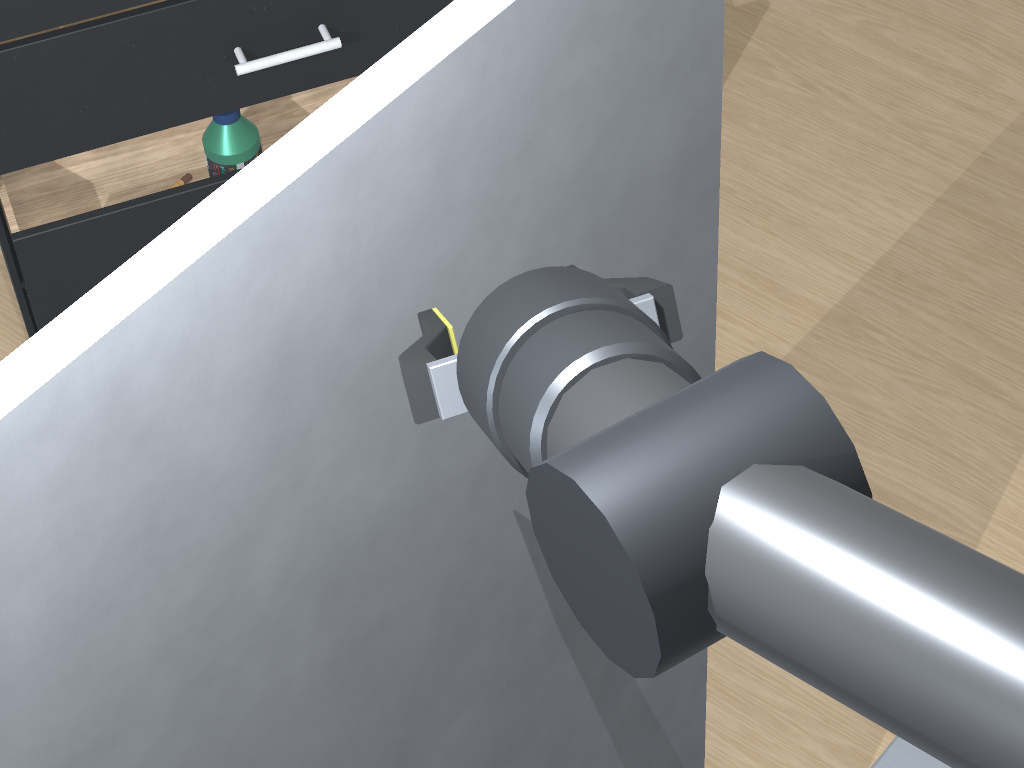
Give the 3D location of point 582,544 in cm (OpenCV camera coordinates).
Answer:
(2.1, 4.8, 68.2)

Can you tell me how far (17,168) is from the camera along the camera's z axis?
7.565 ft

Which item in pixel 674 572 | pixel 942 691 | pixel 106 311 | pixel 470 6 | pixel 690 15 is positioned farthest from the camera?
pixel 690 15

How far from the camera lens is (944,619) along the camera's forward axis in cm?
60.6

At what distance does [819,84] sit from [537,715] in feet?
5.64

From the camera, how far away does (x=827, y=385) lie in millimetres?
2502

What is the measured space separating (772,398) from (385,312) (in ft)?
0.94

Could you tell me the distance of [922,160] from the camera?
2.74 meters

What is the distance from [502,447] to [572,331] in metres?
0.05

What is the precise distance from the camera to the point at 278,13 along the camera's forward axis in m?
2.29

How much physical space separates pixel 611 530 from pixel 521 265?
1.196ft

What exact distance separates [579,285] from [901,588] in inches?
8.94

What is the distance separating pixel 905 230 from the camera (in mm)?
2658

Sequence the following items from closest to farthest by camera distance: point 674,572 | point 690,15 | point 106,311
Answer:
point 674,572 < point 106,311 < point 690,15

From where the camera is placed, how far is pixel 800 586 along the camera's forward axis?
2.086ft

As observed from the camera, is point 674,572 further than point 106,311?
No

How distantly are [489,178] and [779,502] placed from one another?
331mm

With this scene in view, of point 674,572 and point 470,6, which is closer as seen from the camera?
point 674,572

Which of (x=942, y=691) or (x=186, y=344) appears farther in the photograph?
(x=186, y=344)

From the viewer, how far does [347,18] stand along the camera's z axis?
2322 mm

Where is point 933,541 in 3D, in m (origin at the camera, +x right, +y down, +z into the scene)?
(0.118, 0.044, 0.632)

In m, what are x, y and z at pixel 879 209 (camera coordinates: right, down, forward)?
(0.436, -0.207, 2.684)

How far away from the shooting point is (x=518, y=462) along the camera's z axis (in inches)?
31.66
